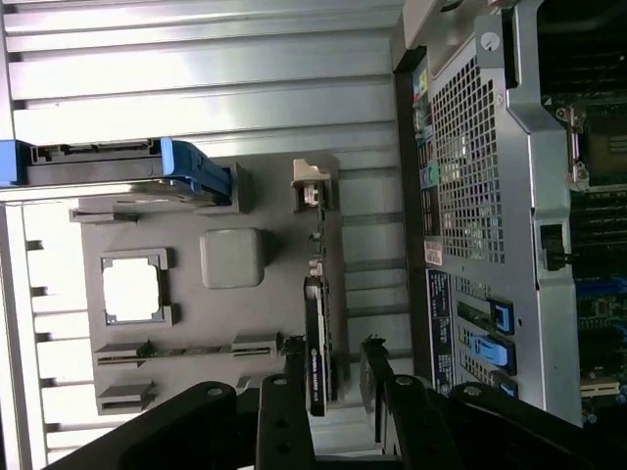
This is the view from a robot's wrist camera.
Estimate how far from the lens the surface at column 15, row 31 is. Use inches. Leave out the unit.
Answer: 12.9
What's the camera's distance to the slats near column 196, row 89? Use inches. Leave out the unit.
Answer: 12.9
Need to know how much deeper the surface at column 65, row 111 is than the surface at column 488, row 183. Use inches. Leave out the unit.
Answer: 5.0
